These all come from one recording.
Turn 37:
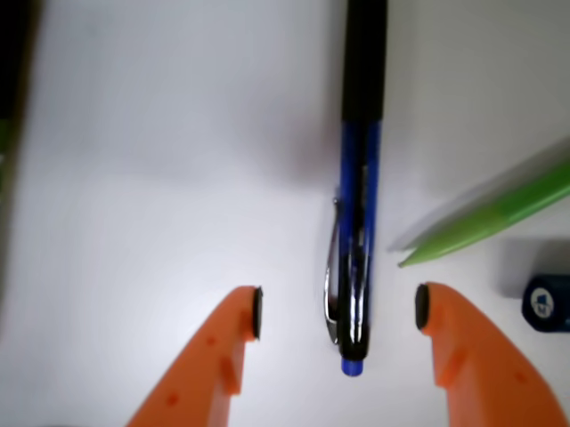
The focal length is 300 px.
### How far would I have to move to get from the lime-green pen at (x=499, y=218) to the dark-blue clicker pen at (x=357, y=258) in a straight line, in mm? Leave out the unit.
40

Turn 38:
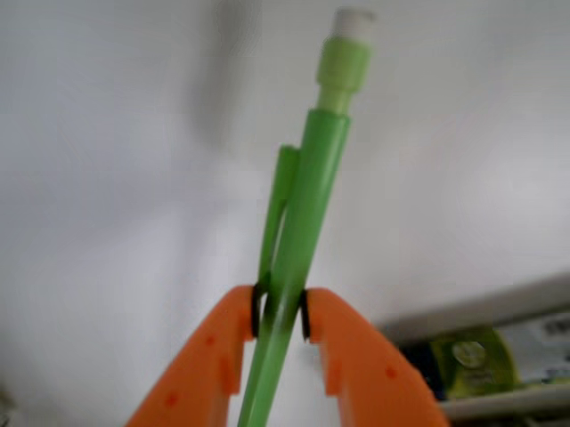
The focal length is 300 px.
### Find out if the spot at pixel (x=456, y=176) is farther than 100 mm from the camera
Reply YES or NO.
NO

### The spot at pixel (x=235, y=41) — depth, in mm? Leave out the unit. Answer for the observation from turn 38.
74

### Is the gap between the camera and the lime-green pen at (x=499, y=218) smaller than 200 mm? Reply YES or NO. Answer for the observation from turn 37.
YES

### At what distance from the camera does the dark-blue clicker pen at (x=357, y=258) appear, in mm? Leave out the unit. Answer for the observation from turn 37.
88

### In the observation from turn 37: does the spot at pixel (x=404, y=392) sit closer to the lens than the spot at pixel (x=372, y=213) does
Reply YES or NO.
NO

